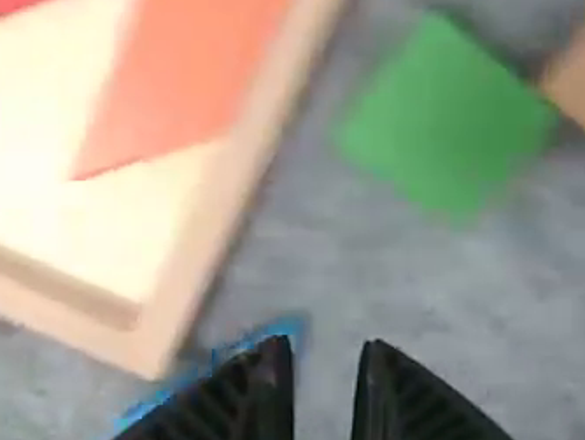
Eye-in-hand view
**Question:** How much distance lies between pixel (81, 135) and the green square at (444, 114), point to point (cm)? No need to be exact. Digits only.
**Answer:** 8

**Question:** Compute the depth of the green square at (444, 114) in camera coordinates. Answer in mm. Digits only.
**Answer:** 165

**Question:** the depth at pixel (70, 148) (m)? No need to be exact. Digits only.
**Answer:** 0.18

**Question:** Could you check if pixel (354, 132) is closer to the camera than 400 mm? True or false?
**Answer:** true

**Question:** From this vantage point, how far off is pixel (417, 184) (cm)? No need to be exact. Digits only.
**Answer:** 17

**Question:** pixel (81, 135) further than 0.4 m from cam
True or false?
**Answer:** false

